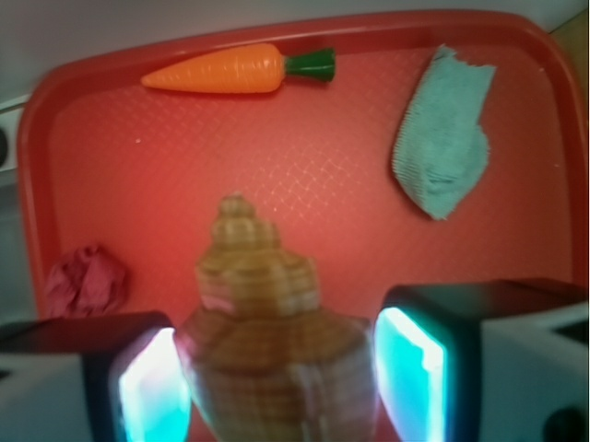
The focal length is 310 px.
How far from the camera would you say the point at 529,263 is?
206 mm

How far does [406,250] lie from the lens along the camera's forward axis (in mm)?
207

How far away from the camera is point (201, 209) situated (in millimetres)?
209

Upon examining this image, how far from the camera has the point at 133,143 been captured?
0.208 meters

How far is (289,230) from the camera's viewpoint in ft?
0.681

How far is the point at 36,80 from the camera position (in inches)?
7.93

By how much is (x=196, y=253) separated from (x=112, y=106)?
12.0 centimetres

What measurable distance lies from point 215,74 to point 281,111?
49mm

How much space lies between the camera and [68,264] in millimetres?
183

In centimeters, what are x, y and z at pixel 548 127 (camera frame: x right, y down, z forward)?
(19.5, -7.1, 20.2)

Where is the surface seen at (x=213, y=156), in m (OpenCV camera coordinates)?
(-0.046, -0.047, 0.207)

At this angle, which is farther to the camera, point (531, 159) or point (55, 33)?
point (531, 159)

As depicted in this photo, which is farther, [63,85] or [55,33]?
[63,85]

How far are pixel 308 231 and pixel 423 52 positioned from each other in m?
0.148

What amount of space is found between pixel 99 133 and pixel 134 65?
53 mm

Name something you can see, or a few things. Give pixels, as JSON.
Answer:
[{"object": "shell", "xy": [271, 351]}]

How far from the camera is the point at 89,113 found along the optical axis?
208mm
